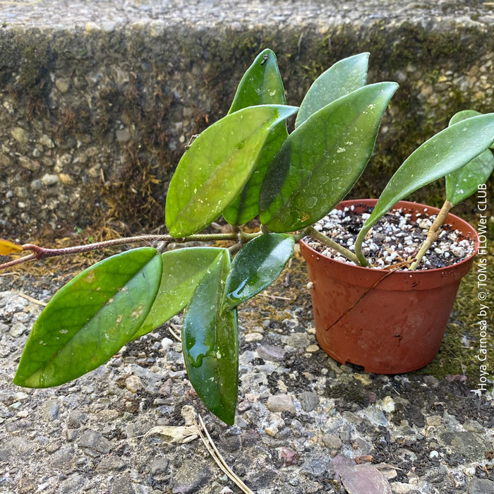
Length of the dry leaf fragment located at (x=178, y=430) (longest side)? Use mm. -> 29
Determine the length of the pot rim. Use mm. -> 117
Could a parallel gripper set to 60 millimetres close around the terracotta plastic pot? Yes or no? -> No
